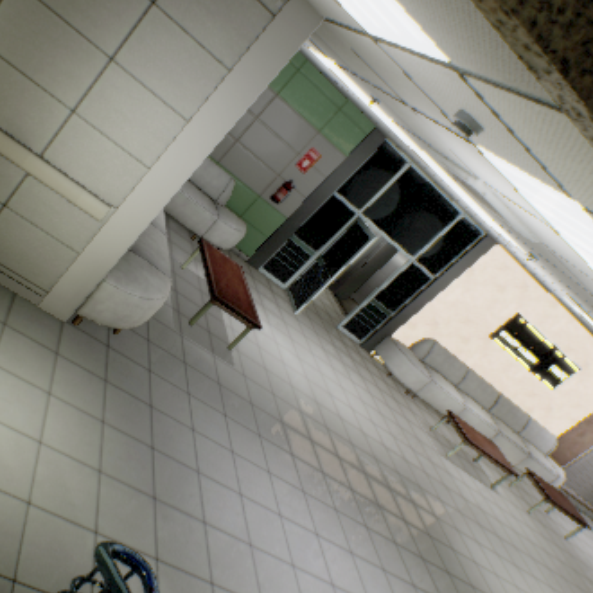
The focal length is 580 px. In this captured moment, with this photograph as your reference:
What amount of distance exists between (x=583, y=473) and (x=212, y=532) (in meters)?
14.4

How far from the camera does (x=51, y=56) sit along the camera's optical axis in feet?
12.5

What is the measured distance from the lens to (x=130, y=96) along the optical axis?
4.12 m

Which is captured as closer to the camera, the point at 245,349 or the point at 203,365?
the point at 203,365

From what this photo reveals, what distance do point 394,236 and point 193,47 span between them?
7853 mm

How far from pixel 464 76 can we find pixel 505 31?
116 cm

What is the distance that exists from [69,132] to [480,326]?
420 inches

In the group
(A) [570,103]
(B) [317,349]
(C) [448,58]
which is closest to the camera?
(A) [570,103]

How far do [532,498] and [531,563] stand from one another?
391cm

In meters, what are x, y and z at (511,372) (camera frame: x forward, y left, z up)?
(14.07, -4.59, -1.67)

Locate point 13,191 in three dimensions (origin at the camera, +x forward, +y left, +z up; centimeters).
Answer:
(425, 227, 84)

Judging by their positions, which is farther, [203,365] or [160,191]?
[203,365]

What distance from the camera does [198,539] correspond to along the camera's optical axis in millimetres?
4337

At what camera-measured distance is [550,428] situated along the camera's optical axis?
15.4m

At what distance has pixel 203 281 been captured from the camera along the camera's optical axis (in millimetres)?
8438

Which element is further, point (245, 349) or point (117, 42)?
point (245, 349)

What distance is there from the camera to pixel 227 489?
510 centimetres

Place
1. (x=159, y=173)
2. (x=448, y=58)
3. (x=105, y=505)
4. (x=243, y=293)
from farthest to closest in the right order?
(x=243, y=293)
(x=159, y=173)
(x=105, y=505)
(x=448, y=58)

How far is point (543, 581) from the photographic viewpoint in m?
10.1

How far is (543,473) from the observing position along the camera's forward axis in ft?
48.3

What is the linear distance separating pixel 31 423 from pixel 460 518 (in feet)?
24.0

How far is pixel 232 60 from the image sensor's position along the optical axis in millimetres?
4190

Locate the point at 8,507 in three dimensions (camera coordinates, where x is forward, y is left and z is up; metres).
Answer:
(3.19, 1.71, -1.25)
